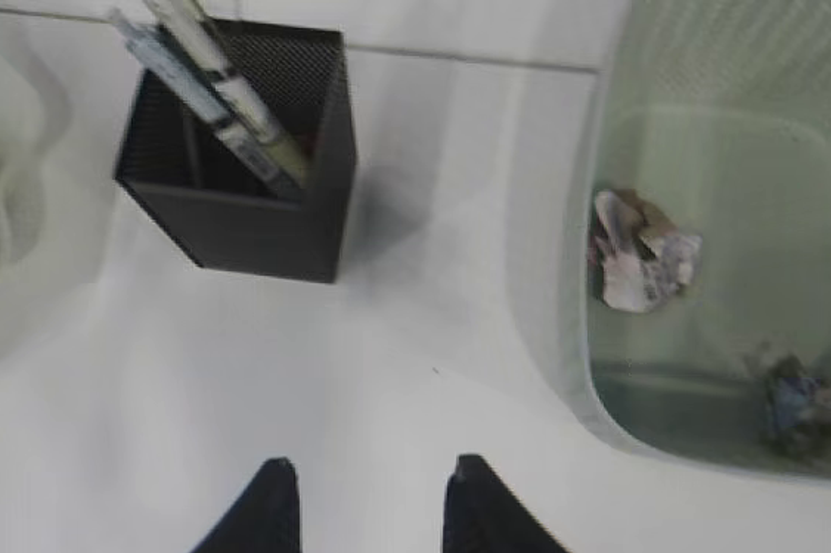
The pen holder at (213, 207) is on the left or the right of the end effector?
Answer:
My answer: left.
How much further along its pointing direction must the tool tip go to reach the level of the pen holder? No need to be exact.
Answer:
Roughly 17 cm.
